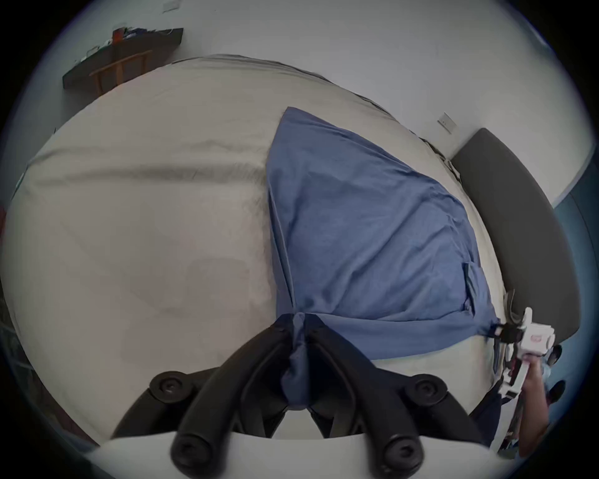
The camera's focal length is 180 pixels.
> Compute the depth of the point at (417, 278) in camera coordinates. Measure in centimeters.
22.2
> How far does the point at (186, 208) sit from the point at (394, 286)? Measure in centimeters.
25.2
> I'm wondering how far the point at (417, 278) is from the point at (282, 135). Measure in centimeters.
30.9
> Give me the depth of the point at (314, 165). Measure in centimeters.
24.1
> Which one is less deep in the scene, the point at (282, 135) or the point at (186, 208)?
point at (186, 208)
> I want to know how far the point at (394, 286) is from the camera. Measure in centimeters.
19.9
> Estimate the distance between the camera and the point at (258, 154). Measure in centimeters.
21.7
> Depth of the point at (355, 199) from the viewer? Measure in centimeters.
24.3
